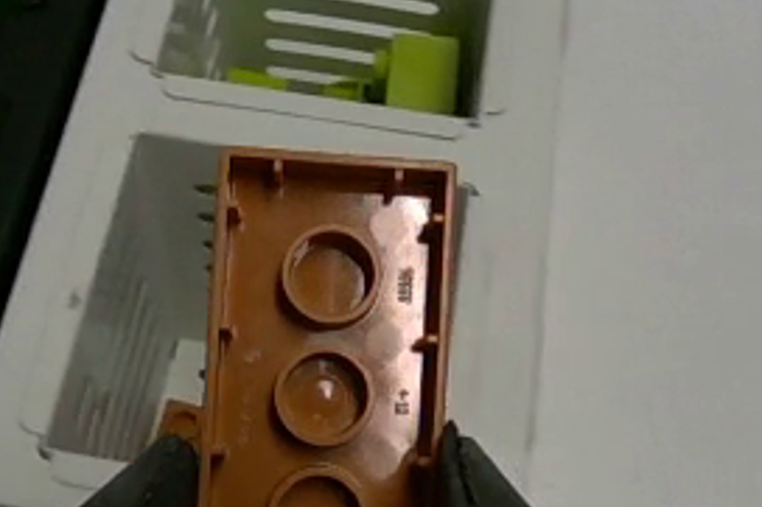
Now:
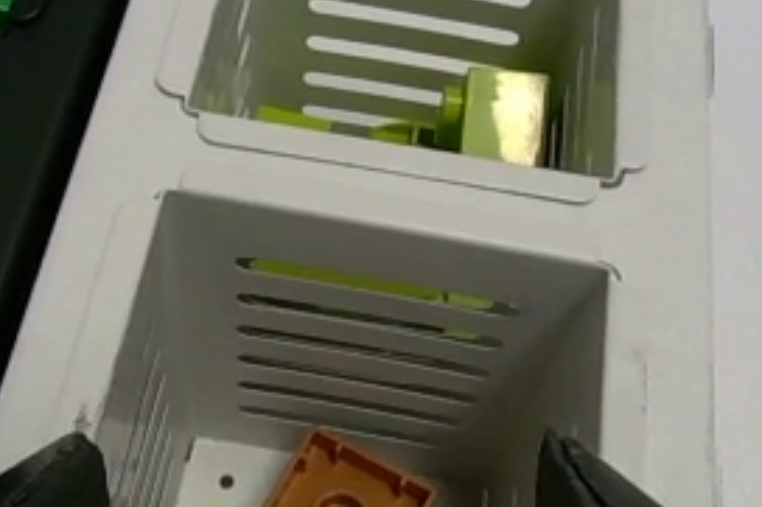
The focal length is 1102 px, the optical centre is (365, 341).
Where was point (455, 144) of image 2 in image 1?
[380, 94]
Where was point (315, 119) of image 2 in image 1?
[272, 77]
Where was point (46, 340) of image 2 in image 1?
[49, 242]
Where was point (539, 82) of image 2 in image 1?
[448, 44]
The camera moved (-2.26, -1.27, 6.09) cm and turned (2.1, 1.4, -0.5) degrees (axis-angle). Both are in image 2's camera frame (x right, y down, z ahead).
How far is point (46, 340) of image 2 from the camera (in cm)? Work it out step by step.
In image 1: (49, 242)
Lens distortion: small
With the camera's turn undone = (49, 242) rotated by (-2.1, -1.4, 0.5) degrees = (21, 279)
Shift in y = 279 − 340 = -61 px
Pixels from centre = 279 − 341 = -62 px
Depth = (focal length × move down − pixels from centre × move ahead) / shift = (1102 × (-1.27) − (-62) × 6.09) / (-61) = (-1399.54 − (-377.58)) / (-61) = -1021.96 / (-61) = 16.8 cm
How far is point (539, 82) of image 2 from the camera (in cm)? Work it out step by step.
In image 1: (448, 44)
Lens distortion: small
With the camera's turn undone = (448, 44) rotated by (-2.1, -1.4, 0.5) degrees = (423, 88)
Shift in x = 423 − 539 = -116 px
Pixels from centre = 423 − 365 = 58 px
Depth = (focal length × move right − pixels from centre × move ahead) / shift = (1102 × (-2.26) − 58 × 6.09) / (-116) = (-2490.52 − 353.22) / (-116) = -2843.74 / (-116) = 24.5 cm
